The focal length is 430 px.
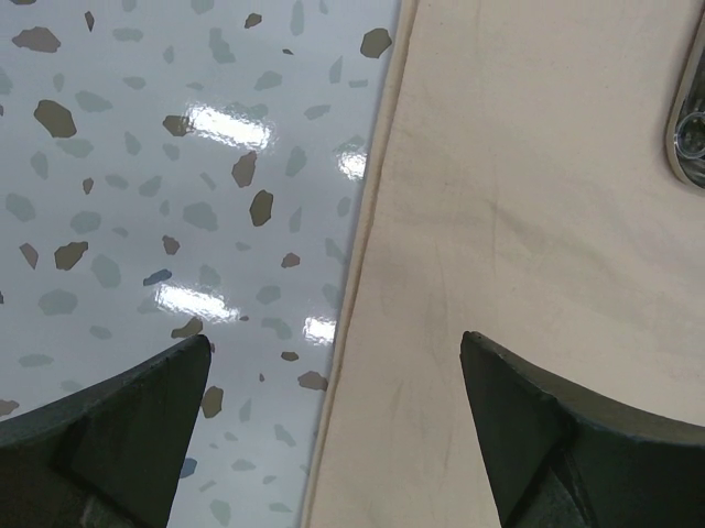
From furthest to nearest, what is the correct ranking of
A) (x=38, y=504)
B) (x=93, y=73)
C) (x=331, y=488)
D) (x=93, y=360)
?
(x=331, y=488) > (x=93, y=360) > (x=93, y=73) > (x=38, y=504)

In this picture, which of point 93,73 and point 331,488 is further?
point 331,488

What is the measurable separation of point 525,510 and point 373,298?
170mm

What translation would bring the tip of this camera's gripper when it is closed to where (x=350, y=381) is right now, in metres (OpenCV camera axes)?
(0.003, 0.046, 0.116)

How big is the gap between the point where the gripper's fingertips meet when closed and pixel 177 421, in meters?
0.055

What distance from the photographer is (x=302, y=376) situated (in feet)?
0.860

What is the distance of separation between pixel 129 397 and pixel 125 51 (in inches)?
7.97

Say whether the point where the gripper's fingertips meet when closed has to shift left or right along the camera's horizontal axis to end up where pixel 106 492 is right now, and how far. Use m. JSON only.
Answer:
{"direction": "left", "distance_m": 0.042}

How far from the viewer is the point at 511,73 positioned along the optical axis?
0.822ft

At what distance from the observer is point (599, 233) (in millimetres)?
275

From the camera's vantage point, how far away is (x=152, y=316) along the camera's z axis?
24.2 cm

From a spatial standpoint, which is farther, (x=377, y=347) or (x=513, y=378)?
(x=377, y=347)

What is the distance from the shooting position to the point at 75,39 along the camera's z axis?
21.5cm

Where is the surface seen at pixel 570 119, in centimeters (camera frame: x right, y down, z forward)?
(12.9, -9.1, 26.1)

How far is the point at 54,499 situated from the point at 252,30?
229 mm

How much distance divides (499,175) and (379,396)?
0.155 m

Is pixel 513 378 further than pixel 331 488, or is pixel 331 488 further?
pixel 331 488

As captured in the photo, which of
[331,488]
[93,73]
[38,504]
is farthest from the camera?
[331,488]

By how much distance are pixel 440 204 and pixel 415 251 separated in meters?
0.032

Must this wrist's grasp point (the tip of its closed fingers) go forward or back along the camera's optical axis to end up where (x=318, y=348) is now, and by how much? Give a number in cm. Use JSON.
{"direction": "forward", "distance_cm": 11.3}

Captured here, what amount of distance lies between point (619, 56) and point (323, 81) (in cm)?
18.2

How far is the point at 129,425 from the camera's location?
0.305ft

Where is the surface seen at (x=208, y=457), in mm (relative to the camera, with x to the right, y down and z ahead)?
(-92, 116, 261)

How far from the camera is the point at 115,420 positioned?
8.8 cm

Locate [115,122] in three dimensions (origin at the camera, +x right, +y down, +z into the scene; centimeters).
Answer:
(-12.9, -7.7, 22.4)

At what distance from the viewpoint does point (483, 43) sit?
0.245 m

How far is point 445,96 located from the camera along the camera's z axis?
247 millimetres
